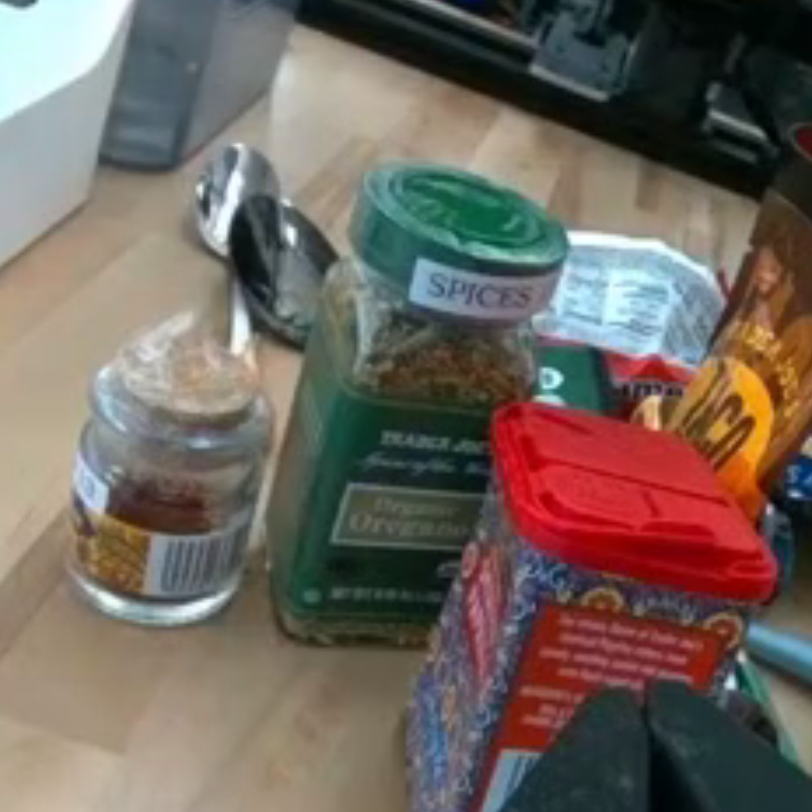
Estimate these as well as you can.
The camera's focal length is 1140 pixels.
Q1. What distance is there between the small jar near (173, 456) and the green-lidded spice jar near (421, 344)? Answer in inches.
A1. 2.3 in

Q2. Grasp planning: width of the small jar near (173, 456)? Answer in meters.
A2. 0.038 m

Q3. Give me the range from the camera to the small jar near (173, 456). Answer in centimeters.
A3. 23.3 cm

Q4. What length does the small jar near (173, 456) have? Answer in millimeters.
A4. 69 mm

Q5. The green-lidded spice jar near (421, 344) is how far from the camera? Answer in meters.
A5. 0.221 m

